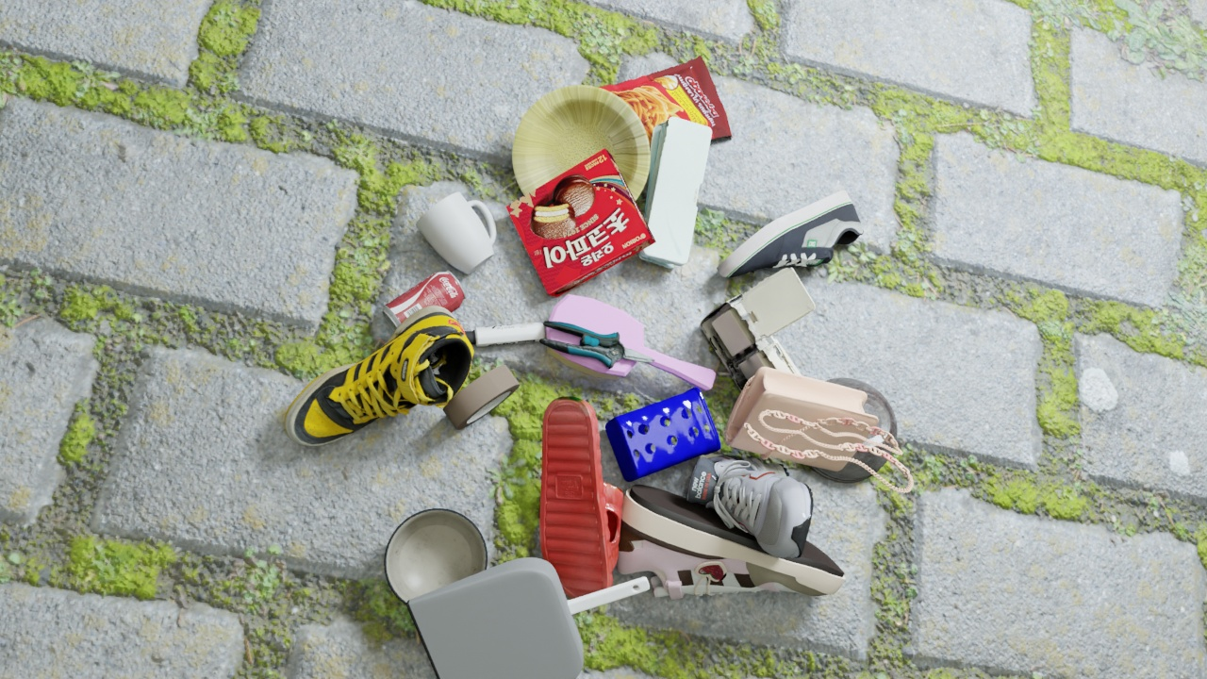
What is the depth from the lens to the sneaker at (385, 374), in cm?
100.2
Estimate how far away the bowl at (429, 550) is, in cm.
100.7
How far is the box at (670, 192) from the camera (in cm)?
117.4
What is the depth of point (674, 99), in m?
1.212
